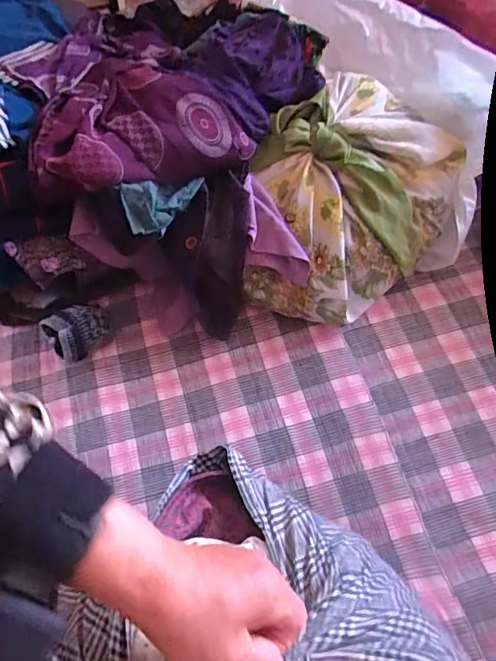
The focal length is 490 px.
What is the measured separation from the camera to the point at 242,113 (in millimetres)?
644

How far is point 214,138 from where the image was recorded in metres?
0.602

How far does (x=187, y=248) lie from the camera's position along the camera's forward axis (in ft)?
2.096

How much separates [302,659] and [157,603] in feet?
0.442

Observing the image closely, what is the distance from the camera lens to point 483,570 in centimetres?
53.5

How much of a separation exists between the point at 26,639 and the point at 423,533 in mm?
442

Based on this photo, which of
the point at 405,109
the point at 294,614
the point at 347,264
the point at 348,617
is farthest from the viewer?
the point at 405,109

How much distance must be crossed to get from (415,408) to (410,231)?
0.227m

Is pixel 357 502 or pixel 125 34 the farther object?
pixel 125 34

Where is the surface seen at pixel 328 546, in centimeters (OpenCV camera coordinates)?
(7.0, 19.0, 42.7)

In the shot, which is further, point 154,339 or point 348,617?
point 154,339

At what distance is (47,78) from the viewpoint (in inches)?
25.64

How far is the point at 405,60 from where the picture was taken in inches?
28.85

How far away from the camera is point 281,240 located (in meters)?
0.620

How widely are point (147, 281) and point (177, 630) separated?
0.518m

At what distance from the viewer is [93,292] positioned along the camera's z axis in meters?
0.749

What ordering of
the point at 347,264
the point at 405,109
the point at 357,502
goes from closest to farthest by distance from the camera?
1. the point at 357,502
2. the point at 347,264
3. the point at 405,109

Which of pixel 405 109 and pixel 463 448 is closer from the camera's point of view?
pixel 463 448

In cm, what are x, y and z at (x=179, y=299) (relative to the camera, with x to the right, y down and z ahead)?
(-9.6, -4.4, 68.0)

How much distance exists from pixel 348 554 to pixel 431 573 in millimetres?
180

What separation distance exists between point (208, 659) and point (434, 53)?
814mm

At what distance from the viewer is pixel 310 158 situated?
0.637 metres

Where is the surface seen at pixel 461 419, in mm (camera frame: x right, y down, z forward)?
(266, 110, 604)
